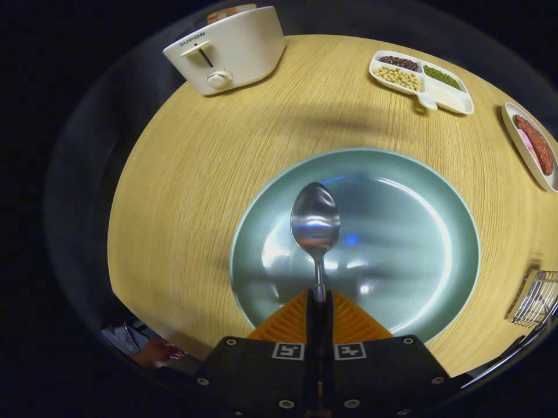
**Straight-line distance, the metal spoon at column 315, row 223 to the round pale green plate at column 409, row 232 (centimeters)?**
8.4 cm

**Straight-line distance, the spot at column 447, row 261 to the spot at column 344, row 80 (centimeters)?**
28.6 cm

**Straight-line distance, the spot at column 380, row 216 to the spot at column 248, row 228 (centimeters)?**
11.2 cm

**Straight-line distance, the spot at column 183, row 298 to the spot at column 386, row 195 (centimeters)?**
27.0 cm

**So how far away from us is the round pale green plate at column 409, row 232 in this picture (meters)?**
0.134 m

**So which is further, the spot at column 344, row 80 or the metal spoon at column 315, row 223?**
the spot at column 344, row 80

